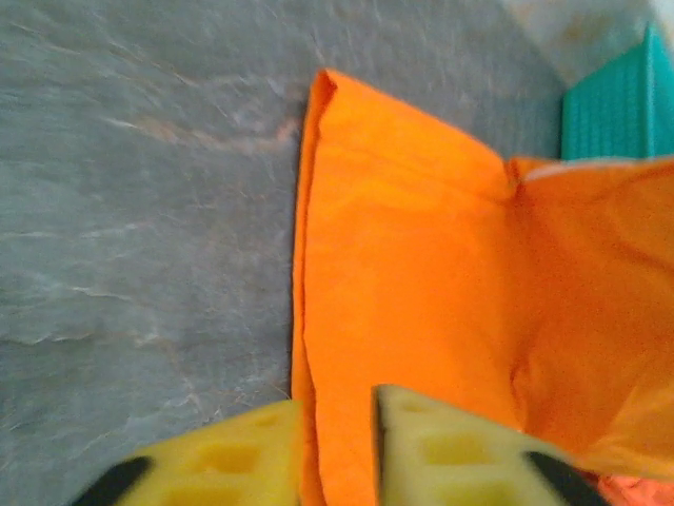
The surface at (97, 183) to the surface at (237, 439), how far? My estimate is 15.9 cm.
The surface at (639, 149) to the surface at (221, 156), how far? My estimate is 43.9 cm.
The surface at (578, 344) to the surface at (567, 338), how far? My estimate is 1.0 cm.
